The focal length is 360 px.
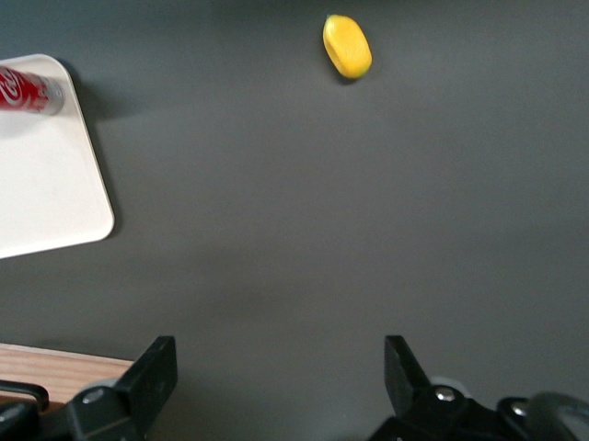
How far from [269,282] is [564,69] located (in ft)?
1.779

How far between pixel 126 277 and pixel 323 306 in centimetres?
31.4

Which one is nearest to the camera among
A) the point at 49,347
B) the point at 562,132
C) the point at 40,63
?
the point at 40,63

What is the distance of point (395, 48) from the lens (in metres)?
0.497

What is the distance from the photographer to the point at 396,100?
51.2 cm

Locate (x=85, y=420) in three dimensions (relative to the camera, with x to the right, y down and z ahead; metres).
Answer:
(-0.051, 0.048, 0.084)

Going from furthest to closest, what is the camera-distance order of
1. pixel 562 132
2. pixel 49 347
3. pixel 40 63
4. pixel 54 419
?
pixel 49 347
pixel 562 132
pixel 40 63
pixel 54 419

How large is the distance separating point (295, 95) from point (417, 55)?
0.181m

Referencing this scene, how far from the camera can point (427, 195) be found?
0.544 m

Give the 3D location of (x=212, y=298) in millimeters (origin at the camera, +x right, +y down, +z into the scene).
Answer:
(-138, 123, 565)

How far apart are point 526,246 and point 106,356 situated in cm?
71.0

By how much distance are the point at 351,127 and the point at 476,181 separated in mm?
212

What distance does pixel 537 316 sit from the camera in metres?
0.597

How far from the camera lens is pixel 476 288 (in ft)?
1.907

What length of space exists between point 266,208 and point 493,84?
38.0 cm

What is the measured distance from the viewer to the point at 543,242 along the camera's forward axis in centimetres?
56.9

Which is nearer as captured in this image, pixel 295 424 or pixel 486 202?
pixel 486 202

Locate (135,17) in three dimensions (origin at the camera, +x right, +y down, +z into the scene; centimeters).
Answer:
(-22.0, -27.6, 47.5)

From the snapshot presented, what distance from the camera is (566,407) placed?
0.093 meters

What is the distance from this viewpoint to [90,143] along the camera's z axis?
50.7cm

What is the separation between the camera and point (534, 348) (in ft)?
2.004

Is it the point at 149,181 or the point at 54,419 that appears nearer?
the point at 54,419

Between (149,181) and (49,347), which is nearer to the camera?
(149,181)
